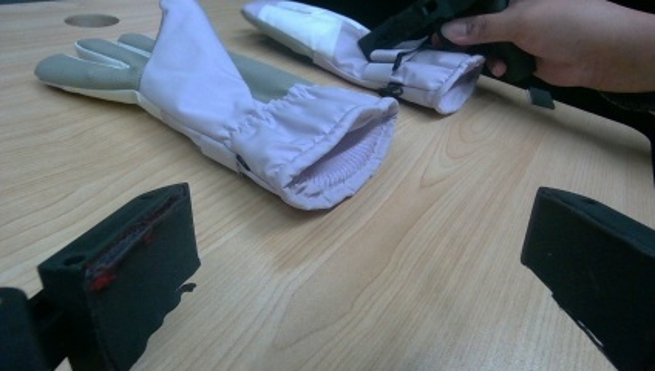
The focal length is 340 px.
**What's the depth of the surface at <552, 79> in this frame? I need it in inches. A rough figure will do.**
11 in.

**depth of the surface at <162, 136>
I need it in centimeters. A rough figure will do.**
21 cm.

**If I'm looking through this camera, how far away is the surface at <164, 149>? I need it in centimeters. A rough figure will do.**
20 cm.

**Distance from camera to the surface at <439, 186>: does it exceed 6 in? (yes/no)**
Yes.

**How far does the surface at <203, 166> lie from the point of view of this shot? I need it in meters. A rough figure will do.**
0.20 m.

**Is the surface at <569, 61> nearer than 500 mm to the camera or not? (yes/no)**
Yes.

